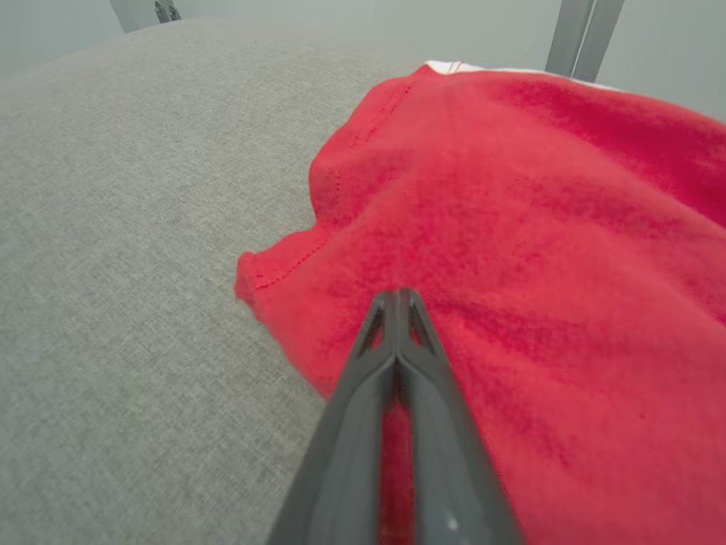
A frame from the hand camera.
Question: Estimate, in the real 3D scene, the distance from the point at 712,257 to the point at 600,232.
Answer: 3.0 cm.

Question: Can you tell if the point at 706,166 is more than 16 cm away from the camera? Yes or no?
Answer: No.

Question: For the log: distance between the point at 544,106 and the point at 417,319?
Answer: 8.7 cm.

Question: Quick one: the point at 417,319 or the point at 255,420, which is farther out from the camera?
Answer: The point at 255,420.

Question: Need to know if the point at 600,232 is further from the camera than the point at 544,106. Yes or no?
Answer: No.

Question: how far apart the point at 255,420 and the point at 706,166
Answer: 16.1 cm.

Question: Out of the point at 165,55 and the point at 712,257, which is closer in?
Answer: The point at 712,257.

